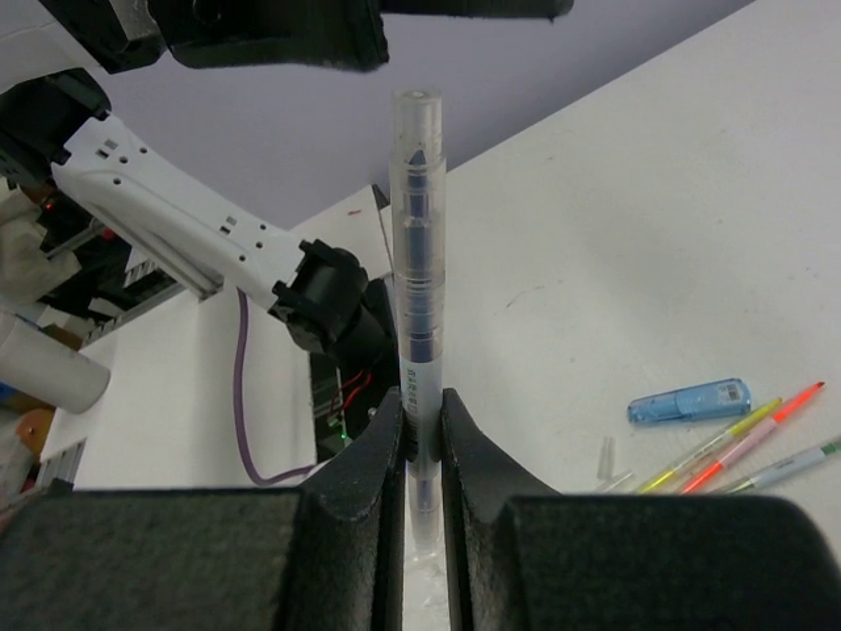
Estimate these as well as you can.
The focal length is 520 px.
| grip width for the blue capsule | 25 mm. |
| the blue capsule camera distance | 385 mm. |
